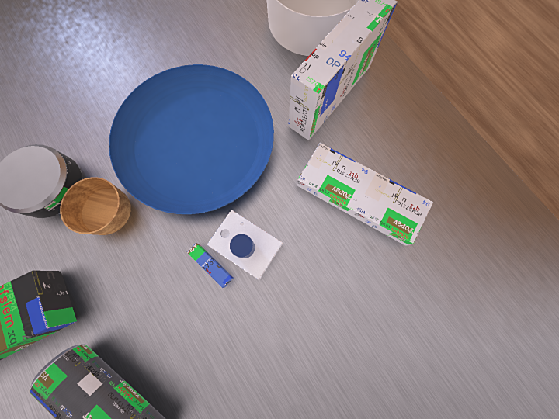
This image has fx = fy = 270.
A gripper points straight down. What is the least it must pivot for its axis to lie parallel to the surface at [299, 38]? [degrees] 1
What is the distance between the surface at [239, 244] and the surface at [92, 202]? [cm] 20
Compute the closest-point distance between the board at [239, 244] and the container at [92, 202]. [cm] 11
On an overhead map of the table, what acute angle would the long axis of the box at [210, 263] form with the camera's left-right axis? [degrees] 42
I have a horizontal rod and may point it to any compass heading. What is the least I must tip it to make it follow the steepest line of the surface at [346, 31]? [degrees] 0
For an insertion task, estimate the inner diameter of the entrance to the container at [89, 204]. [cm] 6
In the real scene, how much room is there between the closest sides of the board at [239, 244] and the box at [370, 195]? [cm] 7
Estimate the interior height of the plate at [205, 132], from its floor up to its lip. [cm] 2
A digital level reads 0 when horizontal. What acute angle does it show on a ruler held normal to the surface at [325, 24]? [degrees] 0
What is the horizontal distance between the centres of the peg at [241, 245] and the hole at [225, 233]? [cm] 3
